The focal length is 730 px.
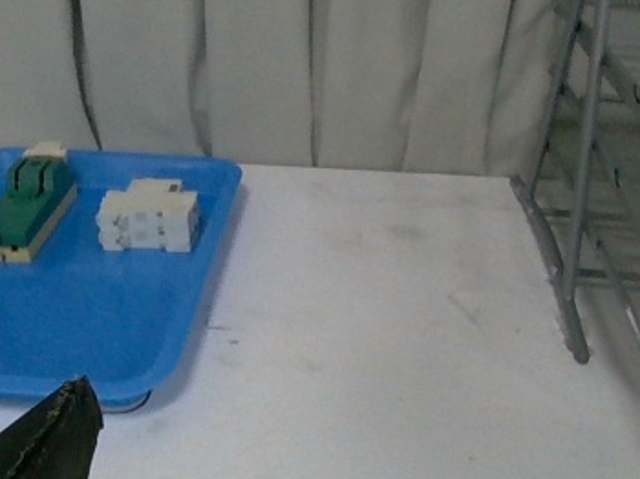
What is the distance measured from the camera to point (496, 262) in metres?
0.626

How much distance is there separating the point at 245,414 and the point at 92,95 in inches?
15.87

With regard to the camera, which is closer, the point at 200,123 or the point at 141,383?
the point at 141,383

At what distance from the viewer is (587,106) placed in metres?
0.522

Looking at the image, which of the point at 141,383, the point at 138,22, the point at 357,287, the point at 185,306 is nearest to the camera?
the point at 141,383

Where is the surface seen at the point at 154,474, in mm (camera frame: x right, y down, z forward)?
(-95, 135, 419)

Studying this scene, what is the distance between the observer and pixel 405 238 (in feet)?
2.152

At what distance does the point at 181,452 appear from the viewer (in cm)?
43.5

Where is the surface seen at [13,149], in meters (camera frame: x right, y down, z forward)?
(-0.313, -0.093, 0.742)

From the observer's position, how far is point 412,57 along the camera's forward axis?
0.694 meters

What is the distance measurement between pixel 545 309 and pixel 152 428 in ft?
1.009

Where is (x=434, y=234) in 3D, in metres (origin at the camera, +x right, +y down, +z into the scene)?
(0.104, -0.004, 0.664)

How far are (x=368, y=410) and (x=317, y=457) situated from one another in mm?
53

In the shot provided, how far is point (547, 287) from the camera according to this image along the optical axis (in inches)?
23.38

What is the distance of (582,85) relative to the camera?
2.212 feet

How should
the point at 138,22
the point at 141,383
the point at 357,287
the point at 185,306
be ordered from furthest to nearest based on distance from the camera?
the point at 138,22, the point at 357,287, the point at 185,306, the point at 141,383

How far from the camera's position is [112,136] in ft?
2.437

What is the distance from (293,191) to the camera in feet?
2.406

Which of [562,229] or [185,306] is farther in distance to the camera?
[562,229]

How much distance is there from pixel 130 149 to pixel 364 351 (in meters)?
0.365

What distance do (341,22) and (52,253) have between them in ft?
1.073

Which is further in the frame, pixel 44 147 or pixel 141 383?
pixel 44 147

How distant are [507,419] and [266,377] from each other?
0.525 ft
